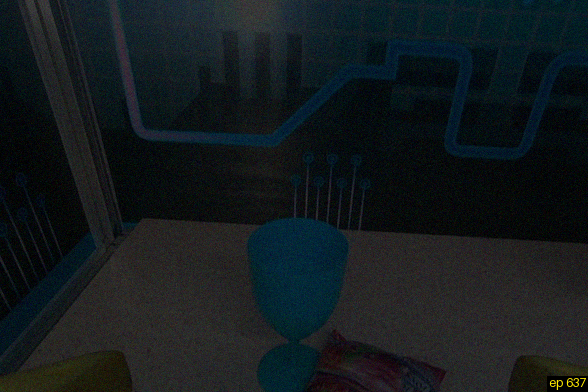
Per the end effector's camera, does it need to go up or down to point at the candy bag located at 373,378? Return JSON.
{"value": "down"}

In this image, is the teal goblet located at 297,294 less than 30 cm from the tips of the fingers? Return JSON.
{"value": true}

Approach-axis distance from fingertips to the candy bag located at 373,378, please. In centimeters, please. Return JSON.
{"value_cm": 19.9}

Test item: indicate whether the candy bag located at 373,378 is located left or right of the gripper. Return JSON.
{"value": "right"}

